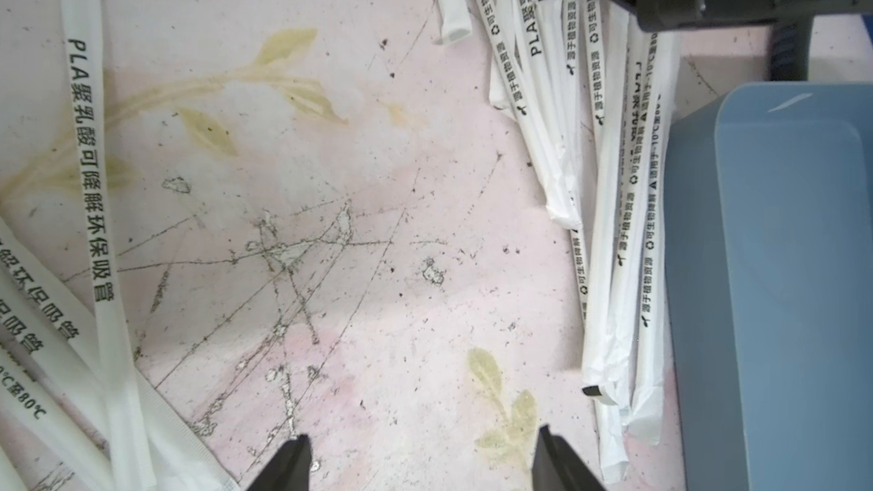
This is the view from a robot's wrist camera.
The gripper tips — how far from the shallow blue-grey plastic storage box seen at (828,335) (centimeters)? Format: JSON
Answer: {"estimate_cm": 29.0}
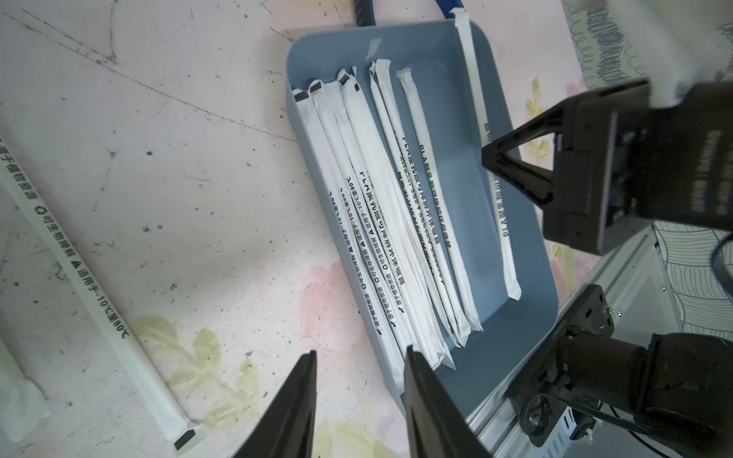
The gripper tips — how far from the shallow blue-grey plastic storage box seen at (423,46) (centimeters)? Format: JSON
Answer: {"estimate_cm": 23.1}
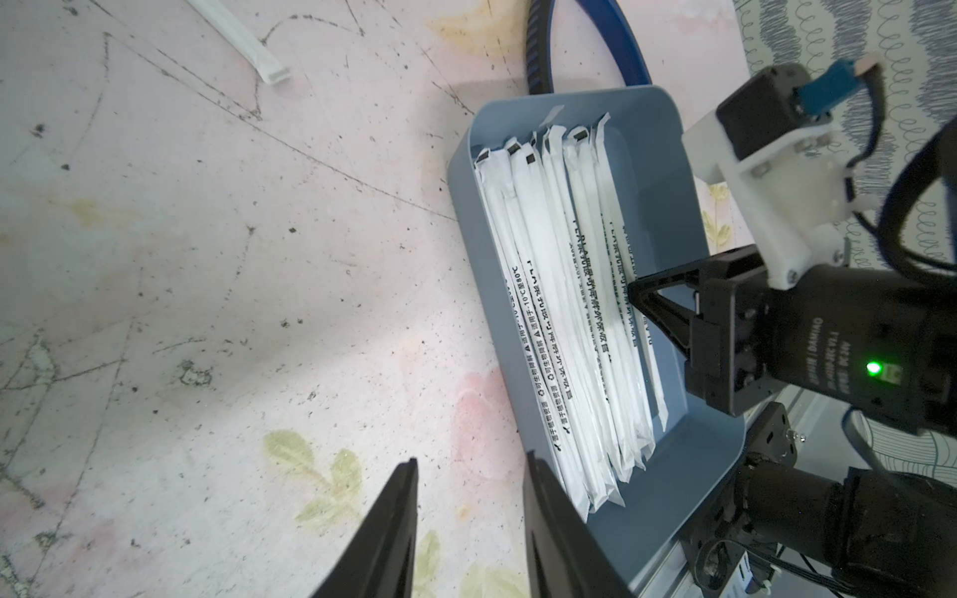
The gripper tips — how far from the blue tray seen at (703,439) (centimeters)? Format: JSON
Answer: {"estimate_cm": 26.8}
